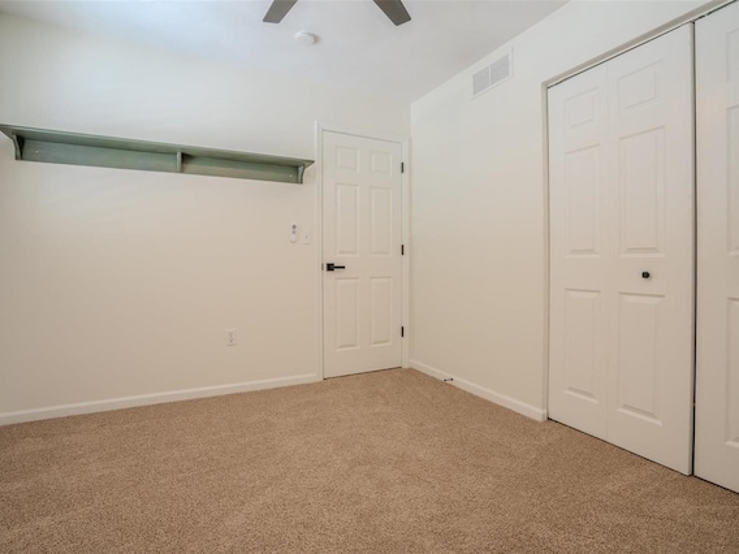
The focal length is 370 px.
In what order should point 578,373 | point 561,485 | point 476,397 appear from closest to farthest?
1. point 561,485
2. point 578,373
3. point 476,397

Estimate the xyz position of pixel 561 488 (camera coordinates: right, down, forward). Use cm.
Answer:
(88, 97, 167)

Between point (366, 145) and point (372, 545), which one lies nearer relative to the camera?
point (372, 545)

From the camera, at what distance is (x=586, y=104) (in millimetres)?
2188

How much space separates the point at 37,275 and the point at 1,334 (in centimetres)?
43

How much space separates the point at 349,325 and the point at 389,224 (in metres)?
1.07

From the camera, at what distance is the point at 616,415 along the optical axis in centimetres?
206

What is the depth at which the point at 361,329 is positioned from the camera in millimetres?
3497

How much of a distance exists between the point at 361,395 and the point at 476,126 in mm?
2325

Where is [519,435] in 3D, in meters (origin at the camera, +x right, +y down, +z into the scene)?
(0.91, 0.96, 2.21)

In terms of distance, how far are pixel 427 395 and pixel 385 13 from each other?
2.63m

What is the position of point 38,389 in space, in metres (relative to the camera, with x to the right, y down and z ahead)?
(-2.22, 0.76, 2.47)

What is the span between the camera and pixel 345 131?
3379 millimetres

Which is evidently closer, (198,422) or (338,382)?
(198,422)

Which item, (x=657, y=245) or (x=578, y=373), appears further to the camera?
(x=578, y=373)

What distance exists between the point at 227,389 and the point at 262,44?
2648 mm

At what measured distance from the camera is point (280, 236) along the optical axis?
3148 millimetres

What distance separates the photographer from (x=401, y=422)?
7.96 feet

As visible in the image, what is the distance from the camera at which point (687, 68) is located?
68.2 inches

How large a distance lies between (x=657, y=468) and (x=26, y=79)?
4376 mm

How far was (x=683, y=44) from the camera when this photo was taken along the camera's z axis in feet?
5.73

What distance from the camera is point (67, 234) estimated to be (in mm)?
2514

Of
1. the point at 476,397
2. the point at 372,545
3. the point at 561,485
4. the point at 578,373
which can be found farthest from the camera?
the point at 476,397
